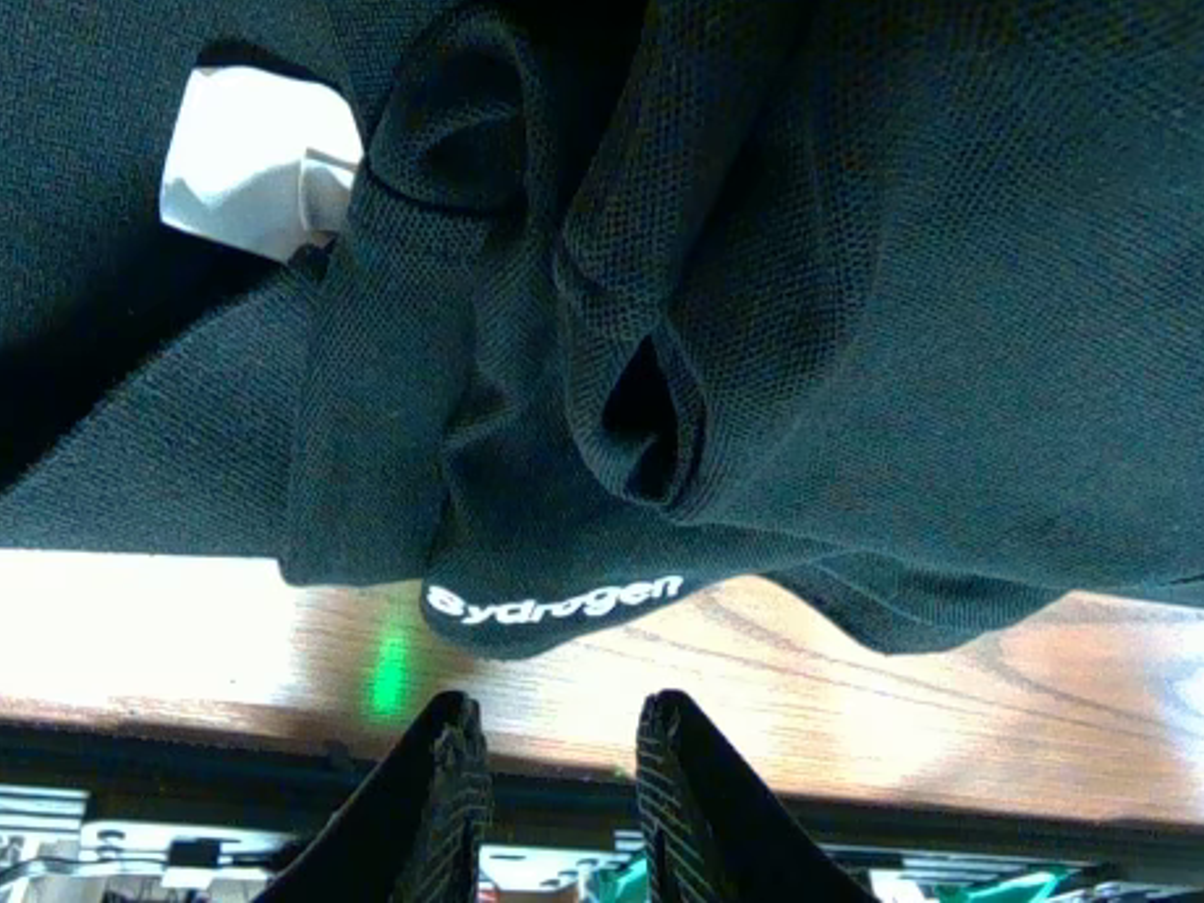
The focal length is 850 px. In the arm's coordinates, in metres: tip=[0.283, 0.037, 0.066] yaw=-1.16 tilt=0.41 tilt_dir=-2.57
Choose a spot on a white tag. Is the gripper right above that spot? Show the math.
White tag: pixel (263, 153)
Where the gripper would land: (530, 279)
Gap right in the picture ~ -0.037 m
Gap up in the picture ~ 0.027 m
Picture right, in the arm's axes = (cos(yaw), sin(yaw)) = (cos(-1.16), sin(-1.16)) = (0.399, -0.917)
Picture up, in the arm's axes = (-sin(yaw), cos(yaw)) = (0.917, 0.399)
Move = gap right * picture right + gap up * picture up = -0.037 * (0.399, -0.917) + 0.027 * (0.917, 0.399) = (0.010, 0.045) m
New position = tip + move = (0.283, 0.037) + (0.010, 0.045) = (0.293, 0.082) m
Length of the move = sqrt(0.010**2 + 0.045**2) = 0.046 m
Lined up (within 0.02 m)? 0.046 >= 0.02, so no
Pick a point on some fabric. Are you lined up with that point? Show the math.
Fabric: pixel (867, 168)
Where the gripper would land: (530, 279)
Gap right in the picture ~ 0.039 m
Gap up in the picture ~ 0.041 m
Picture right, in the arm's axes = (cos(yaw), sin(yaw)) = (cos(-1.16), sin(-1.16)) = (0.399, -0.917)
Picture up, in the arm's axes = (-sin(yaw), cos(yaw)) = (0.917, 0.399)
Move = gap right * picture right + gap up * picture up = 0.039 * (0.399, -0.917) + 0.041 * (0.917, 0.399) = (0.053, -0.019) m
New position = tip + move = (0.283, 0.037) + (0.053, -0.019) = (0.336, 0.018) m
Length of the move = sqrt(0.053**2 + (-0.019)**2) = 0.056 m
Lined up (within 0.02 m)? 0.056 >= 0.02, so no
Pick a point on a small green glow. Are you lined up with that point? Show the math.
Small green glow: pixel (391, 689)
Where the gripper would land: (530, 279)
Gap right in the picture ~ -0.049 m
Gap up in the picture ~ -0.172 m
Picture right, in the arm's axes = (cos(yaw), sin(yaw)) = (cos(-1.16), sin(-1.16)) = (0.399, -0.917)
Picture up, in the arm's axes = (-sin(yaw), cos(yaw)) = (0.917, 0.399)
Move = gap right * picture right + gap up * picture up = -0.049 * (0.399, -0.917) + (-0.172) * (0.917, 0.399) = (-0.177, -0.024) m
New position = tip + move = (0.283, 0.037) + (-0.177, -0.024) = (0.106, 0.013) m
Length of the move = sqrt((-0.177)**2 + (-0.024)**2) = 0.179 m
Lined up (within 0.02 m)? 0.179 >= 0.02, so no
